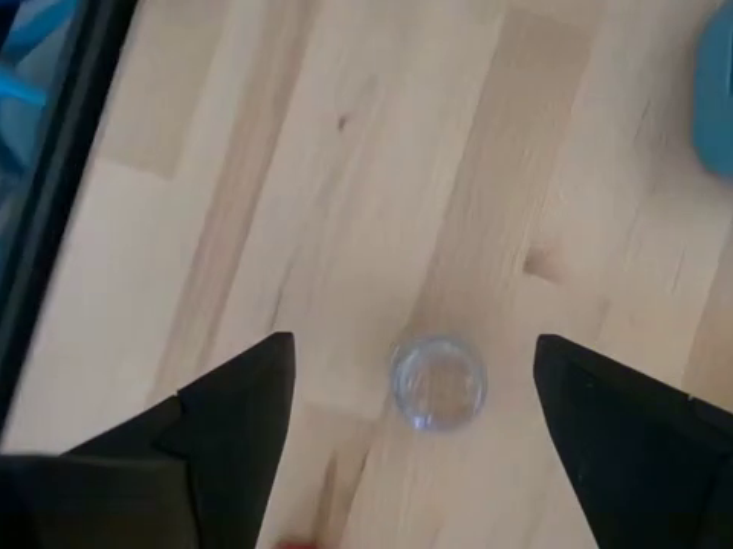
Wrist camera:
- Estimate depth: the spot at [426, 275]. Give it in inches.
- 10.1 in
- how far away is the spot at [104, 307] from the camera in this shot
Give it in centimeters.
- 26.5 cm
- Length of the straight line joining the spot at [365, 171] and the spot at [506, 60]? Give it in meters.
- 0.093 m
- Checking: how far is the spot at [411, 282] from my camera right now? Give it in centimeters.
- 25.6 cm
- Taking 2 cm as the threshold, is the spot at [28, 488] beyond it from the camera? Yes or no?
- Yes
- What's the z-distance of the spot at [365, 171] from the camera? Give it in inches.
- 10.1 in
